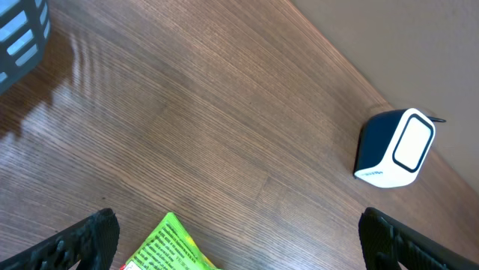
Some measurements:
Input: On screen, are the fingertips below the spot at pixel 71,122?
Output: Yes.
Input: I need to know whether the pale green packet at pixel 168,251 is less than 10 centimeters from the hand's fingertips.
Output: No.
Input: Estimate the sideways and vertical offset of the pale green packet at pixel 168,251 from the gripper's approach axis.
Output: Left by 6.8 centimeters, down by 12.8 centimeters.
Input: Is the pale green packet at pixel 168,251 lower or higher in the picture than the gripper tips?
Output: Lower.
